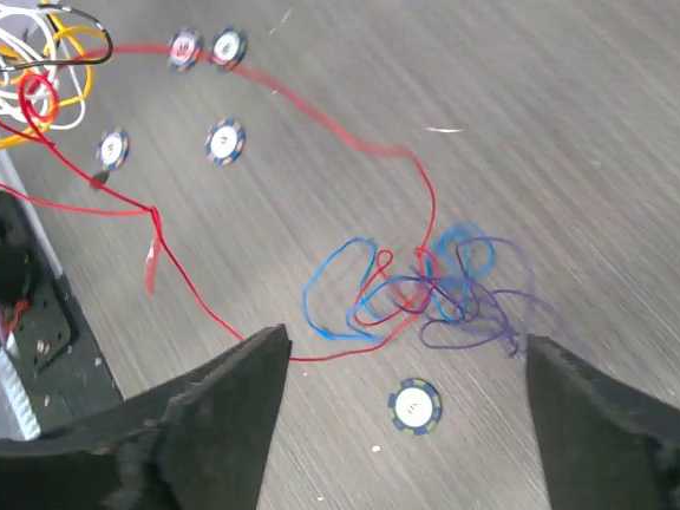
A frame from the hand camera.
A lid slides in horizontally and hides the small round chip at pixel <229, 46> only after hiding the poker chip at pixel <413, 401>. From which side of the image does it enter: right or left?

right

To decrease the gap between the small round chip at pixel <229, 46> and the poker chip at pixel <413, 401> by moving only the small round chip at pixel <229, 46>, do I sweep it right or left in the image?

right

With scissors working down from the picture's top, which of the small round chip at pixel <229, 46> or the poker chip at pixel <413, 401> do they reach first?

the small round chip

